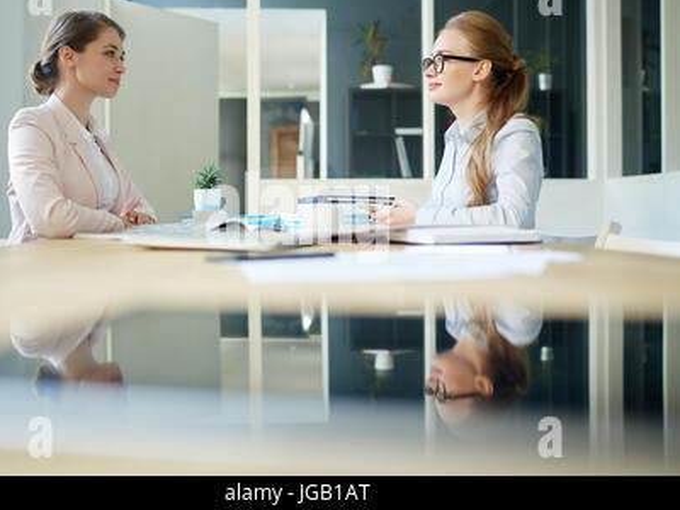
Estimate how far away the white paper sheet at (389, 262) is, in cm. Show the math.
Edges: (241, 272), (580, 259)
True size ≈ 34.3 cm
Size in the image = √((580 − 241)² + (272 − 259)²) = 339 px
Focal length ≈ 660 px
Depth = focal length × true size / size in the image = 660 × 34.3 / 339 = 66.8 cm
